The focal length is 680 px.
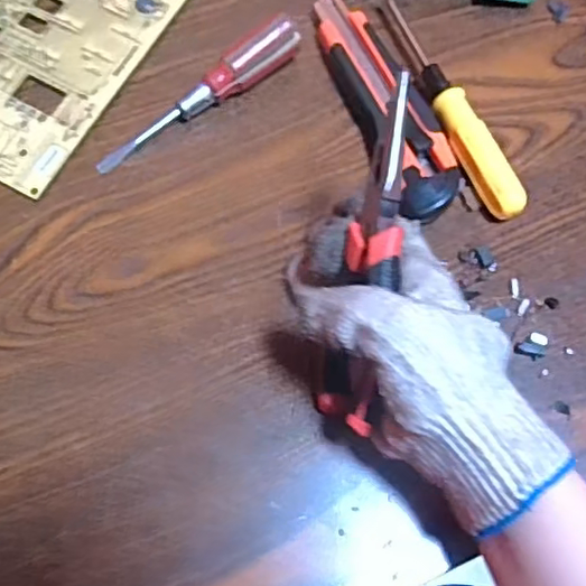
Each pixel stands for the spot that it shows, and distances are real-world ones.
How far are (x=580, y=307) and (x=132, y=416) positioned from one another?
251mm

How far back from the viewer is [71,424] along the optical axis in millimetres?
340

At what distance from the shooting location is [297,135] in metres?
0.412

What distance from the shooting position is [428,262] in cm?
31.7

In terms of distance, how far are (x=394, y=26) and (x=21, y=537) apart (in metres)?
0.360

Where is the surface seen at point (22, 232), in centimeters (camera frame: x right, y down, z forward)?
(-15.1, -3.2, 37.7)

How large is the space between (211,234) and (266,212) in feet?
0.112

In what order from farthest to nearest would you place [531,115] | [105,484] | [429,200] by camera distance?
[531,115] > [429,200] > [105,484]

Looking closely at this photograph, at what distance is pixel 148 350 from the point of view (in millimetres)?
357

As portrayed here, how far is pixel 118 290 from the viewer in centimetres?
36.8

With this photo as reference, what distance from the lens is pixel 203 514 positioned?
327 millimetres

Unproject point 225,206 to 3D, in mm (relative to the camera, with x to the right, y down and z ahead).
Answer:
(-39, -48, 392)

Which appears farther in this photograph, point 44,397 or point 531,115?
point 531,115

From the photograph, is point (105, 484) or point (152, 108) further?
point (152, 108)

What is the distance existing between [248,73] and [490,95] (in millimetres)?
149

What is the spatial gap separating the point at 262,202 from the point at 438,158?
0.333 feet

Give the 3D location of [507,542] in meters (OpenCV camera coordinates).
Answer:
(0.091, 0.107, 0.284)

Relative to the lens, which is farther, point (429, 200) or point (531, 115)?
point (531, 115)

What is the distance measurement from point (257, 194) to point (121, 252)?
84mm

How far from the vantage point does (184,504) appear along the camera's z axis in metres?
0.328

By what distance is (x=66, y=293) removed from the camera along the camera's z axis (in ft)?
1.199

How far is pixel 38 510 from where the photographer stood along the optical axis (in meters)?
0.323

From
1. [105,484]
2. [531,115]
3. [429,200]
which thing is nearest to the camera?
[105,484]
